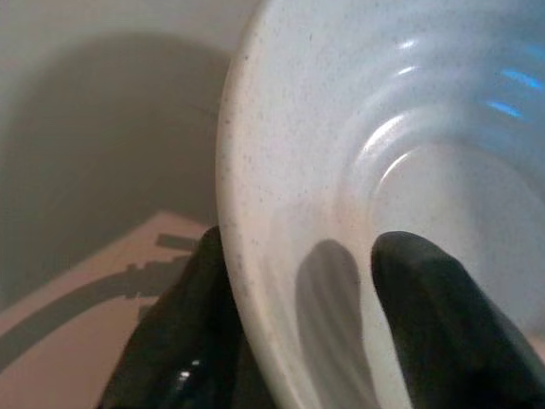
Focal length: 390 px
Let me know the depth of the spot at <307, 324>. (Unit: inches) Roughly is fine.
3 in

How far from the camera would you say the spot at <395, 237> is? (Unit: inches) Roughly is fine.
3 in

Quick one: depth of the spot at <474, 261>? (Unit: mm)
125 mm

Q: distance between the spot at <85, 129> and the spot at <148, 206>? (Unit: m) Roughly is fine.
0.04 m

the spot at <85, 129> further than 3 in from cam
yep

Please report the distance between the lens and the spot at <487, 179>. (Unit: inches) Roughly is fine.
5 in

